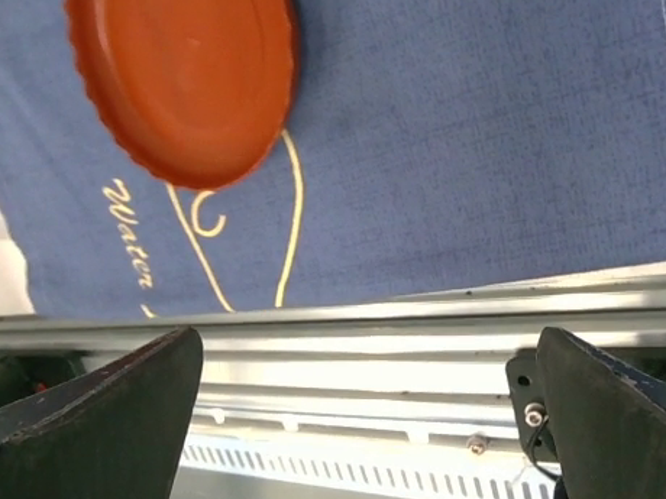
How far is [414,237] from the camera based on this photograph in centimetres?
31.6

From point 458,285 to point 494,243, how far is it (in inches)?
1.31

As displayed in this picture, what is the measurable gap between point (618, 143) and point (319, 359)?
0.237 m

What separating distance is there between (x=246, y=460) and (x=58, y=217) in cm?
25.0

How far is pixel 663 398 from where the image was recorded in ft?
0.293

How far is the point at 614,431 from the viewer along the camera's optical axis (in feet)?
0.320

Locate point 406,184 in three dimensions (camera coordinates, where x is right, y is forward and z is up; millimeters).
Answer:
(40, 306, 35)

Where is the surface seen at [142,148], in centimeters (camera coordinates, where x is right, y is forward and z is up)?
(-12.3, 37.9, 6.6)

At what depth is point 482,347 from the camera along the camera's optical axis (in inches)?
12.75

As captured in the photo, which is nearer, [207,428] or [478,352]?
[478,352]

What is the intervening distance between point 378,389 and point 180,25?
0.259m

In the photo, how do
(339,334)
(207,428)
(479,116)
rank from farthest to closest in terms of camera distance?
(207,428) → (339,334) → (479,116)

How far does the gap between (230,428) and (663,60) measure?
39.8cm

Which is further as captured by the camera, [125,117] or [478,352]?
[125,117]

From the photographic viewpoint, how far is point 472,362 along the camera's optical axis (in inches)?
12.98

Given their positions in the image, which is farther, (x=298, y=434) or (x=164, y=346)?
(x=298, y=434)

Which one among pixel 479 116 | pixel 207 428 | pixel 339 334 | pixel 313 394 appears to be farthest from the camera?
pixel 207 428

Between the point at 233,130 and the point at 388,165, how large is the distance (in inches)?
3.95

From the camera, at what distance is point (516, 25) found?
0.248 metres

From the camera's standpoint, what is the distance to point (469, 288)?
308mm

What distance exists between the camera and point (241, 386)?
1.459ft

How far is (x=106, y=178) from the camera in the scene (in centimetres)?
43.0

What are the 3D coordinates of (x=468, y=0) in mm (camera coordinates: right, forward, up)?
(62, 255, 114)
